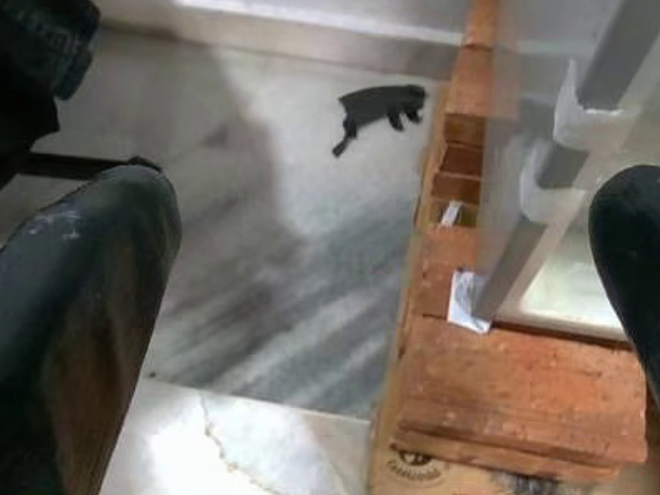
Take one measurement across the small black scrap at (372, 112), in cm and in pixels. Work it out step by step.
Real size ≈ 12.8 cm
Edges: (343, 125), (425, 90)
Size in pixels = √((425 − 343)² + (125 − 90)²) = 89 px
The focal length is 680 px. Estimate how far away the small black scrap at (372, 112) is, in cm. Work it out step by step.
Depth = focal length × real size / size in pixels = 680 × 12.8 / 89 = 97.8 cm
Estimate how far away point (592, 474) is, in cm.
63.7
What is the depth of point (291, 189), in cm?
89.6
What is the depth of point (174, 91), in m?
0.97
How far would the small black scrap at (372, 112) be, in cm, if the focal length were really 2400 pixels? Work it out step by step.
Depth = focal length × real size / size in pixels = 2400 × 12.8 / 89 = 345.2 cm
